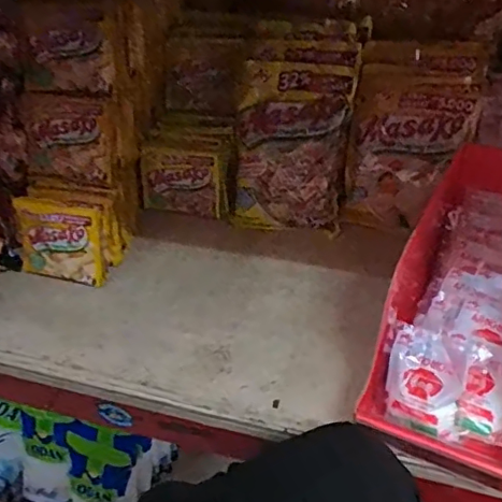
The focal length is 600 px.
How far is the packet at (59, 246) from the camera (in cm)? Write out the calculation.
Opposite edges: (13, 198), (102, 283)
Actual size ≈ 12.0 cm
Size in the image = sqrt((102 - 13)^2 + (283 - 198)^2) = 123 px
Depth = focal length * actual size / size in the image = 600 * 12.0 / 123 = 58.5 cm
